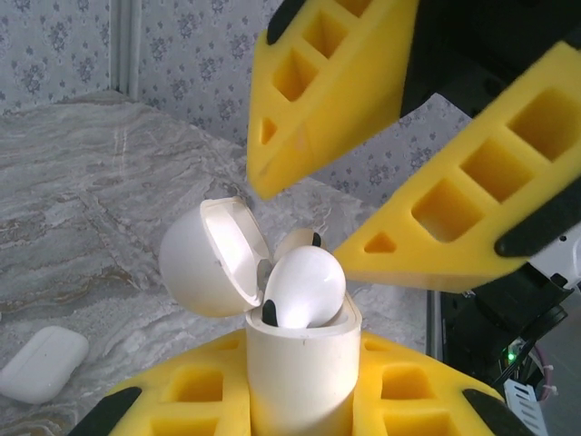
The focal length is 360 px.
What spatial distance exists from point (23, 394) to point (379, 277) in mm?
305

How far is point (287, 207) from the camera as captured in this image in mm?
586

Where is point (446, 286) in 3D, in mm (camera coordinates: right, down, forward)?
(33, 15, 77)

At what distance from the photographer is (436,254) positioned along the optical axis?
0.069 m

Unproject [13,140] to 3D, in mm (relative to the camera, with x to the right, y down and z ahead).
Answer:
(-409, -113, 511)

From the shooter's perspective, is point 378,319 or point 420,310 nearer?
point 378,319

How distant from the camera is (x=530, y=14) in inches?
3.41

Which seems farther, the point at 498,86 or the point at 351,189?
the point at 351,189

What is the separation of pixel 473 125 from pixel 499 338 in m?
0.424

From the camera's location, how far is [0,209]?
40.5 cm

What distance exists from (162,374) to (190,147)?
2.040 ft

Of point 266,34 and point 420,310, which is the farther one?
point 420,310

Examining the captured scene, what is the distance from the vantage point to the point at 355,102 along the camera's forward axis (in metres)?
0.096

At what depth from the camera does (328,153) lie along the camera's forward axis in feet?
0.350

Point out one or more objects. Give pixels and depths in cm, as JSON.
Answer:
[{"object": "closed white case", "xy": [41, 363], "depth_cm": 27.3}, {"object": "white charging case", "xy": [300, 372], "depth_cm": 5.7}]

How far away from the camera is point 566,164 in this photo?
0.201 feet

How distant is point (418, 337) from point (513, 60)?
40.6 centimetres

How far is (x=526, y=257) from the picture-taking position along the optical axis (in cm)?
6.3
